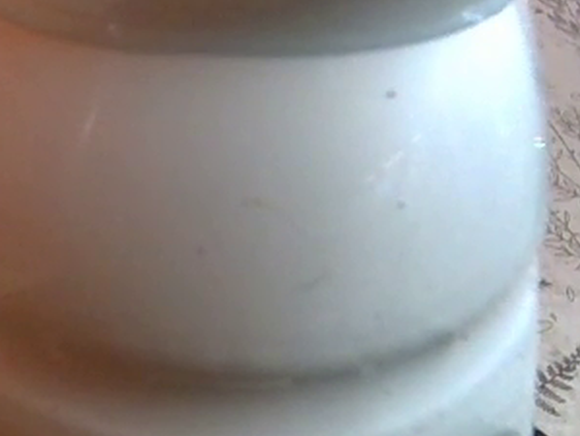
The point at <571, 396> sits 10.1 inches from the camera.
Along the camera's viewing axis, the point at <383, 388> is 2.5 inches out.
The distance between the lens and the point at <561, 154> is 14.3 inches.
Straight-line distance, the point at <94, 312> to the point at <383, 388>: 0.9 inches.
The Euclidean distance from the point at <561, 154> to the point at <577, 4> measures 7.3 inches.
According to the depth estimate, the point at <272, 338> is 2.3 inches from the camera.
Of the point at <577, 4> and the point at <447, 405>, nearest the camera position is the point at <447, 405>.
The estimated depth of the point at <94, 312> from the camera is 2.3 inches.
